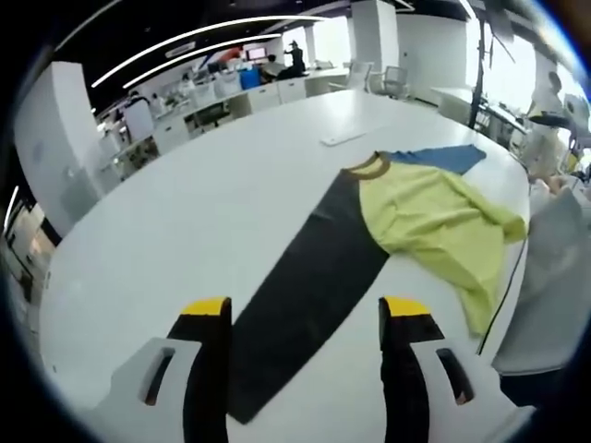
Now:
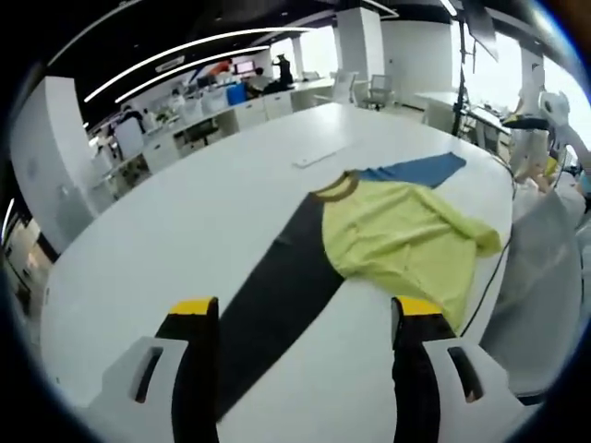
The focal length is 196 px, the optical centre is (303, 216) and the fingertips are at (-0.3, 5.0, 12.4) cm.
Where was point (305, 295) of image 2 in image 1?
[349, 272]
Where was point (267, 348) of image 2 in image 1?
[310, 332]
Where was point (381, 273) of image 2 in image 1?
[425, 250]
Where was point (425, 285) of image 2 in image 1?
[463, 265]
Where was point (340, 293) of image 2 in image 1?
[386, 269]
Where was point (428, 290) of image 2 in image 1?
[468, 269]
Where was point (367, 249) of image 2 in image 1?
[409, 226]
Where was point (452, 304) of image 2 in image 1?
[489, 284]
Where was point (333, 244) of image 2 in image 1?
[374, 219]
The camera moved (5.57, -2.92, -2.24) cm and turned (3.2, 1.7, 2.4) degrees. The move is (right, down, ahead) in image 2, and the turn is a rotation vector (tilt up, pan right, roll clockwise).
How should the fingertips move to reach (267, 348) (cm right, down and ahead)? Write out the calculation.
In image 1: (310, 332)
Lens distortion: too large to triangulate
Depth by eye ≈ 21.7 cm
Right of the camera ≈ -4.8 cm
Down from the camera ≈ 17.9 cm
Offset = (right, down, depth) − fingertips = (-4.8, 17.9, 21.7) − (-0.3, 5.0, 12.4) = (-4.5, 12.9, 9.3) cm
Would closing now pinch that exact spot? no
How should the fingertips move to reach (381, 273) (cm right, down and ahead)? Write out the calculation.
In image 1: (425, 250)
Lens distortion: too large to triangulate
Depth by eye ≈ 25.7 cm
Right of the camera ≈ 11.3 cm
Down from the camera ≈ 8.3 cm
Offset = (right, down, depth) − fingertips = (11.3, 8.3, 25.7) − (-0.3, 5.0, 12.4) = (11.6, 3.3, 13.3) cm
Would closing now pinch that exact spot? no
